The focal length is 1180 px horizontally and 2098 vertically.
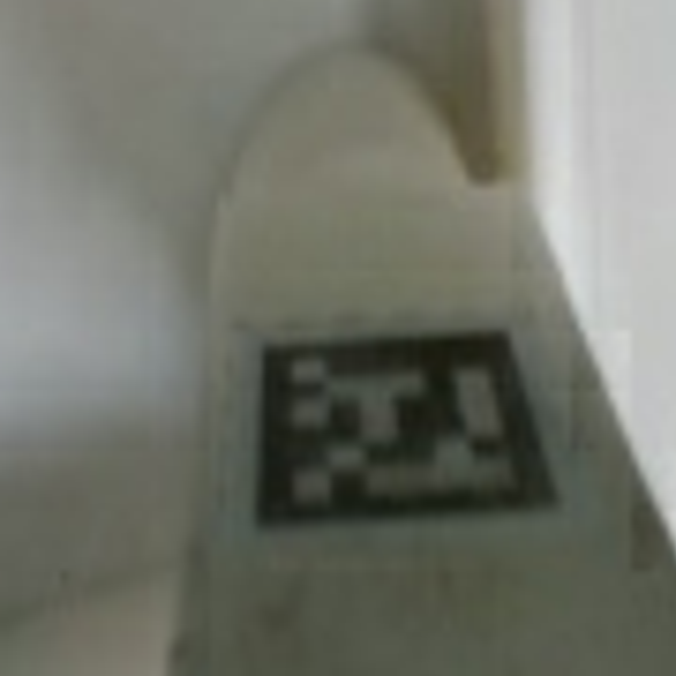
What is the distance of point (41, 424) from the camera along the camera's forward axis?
154 mm

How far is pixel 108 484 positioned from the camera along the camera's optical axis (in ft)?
0.513

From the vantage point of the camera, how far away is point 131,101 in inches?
5.78

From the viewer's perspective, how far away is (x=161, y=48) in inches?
5.75

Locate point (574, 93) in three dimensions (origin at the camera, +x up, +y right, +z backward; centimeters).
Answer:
(1.4, 2.5, -12.5)

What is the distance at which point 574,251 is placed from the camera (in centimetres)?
12.8

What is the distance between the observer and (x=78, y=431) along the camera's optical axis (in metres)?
0.155

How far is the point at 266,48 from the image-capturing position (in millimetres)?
147

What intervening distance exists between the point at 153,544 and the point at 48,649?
0.016 meters

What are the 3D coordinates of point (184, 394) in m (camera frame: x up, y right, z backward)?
(-0.004, -0.020, -0.155)

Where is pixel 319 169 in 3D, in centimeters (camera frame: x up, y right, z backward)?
(0.9, -0.2, -11.5)

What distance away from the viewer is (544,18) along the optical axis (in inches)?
4.84

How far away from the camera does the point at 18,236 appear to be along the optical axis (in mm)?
149
